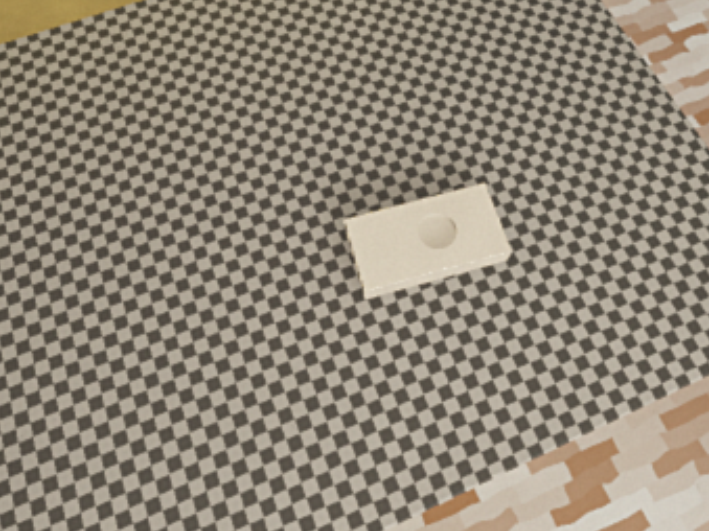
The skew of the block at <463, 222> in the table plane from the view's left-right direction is 15 degrees.
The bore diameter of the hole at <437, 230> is 3.0 cm.
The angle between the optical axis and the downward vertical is 19 degrees.
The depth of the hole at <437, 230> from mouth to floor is 0.6 cm.
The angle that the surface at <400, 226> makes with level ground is 0 degrees.
